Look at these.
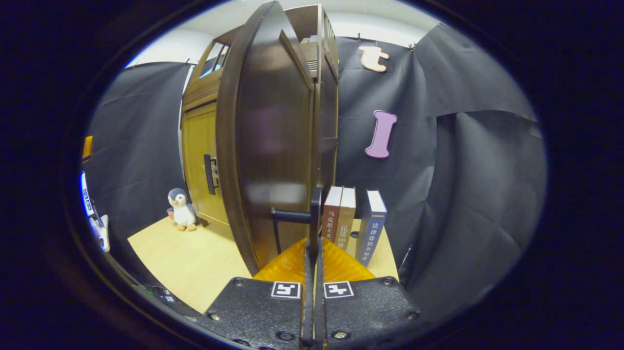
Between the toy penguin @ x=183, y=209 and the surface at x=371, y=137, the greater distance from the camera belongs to the surface at x=371, y=137.
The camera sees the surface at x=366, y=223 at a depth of 15.1 inches.
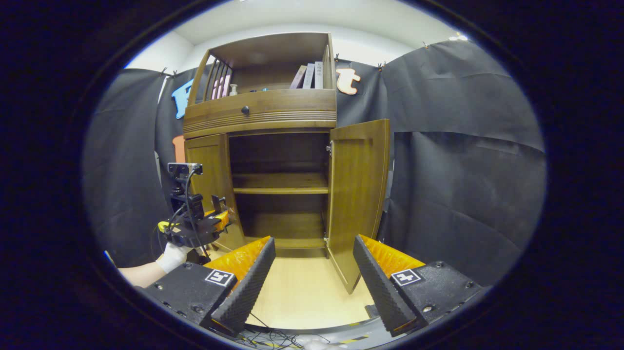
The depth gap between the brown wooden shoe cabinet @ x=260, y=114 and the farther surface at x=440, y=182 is 7.2 inches.
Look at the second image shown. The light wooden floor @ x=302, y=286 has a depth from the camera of 17.7 inches.
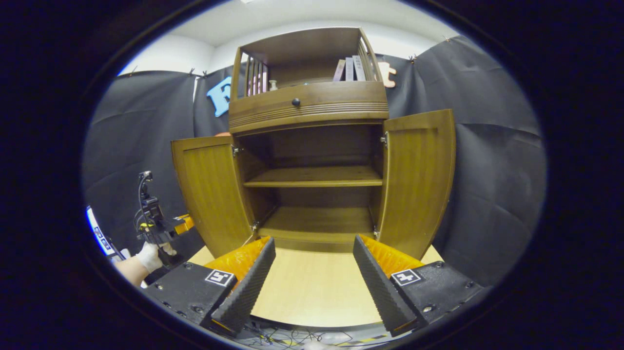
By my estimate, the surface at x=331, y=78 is 28.2 inches from the camera.
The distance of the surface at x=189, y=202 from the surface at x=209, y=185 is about 4.1 inches.
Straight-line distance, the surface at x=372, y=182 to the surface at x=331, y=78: 28.5 inches.
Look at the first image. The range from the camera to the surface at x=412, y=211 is 32.6 inches.
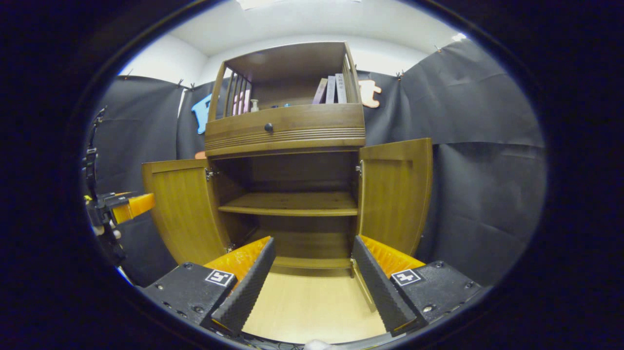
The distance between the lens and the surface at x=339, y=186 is 33.1 inches.
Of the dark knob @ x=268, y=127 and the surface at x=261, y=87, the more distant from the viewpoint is the surface at x=261, y=87.
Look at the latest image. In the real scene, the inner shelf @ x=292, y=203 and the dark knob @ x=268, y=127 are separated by 12.7 inches, point to point.
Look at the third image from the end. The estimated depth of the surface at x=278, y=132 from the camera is 17.7 inches.
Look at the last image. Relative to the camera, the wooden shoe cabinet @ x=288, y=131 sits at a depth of 17.1 inches.
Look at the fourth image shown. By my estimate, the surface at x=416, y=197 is 7.4 inches from the camera.
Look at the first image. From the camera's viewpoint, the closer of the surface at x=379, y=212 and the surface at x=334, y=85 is the surface at x=379, y=212.
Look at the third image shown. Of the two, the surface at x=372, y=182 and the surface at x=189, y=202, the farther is the surface at x=372, y=182.
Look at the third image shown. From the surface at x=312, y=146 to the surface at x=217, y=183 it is 21.6 inches.
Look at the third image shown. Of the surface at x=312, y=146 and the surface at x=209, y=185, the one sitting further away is the surface at x=312, y=146.
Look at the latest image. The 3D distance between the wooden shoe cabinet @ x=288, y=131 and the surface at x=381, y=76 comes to 44.0 inches.
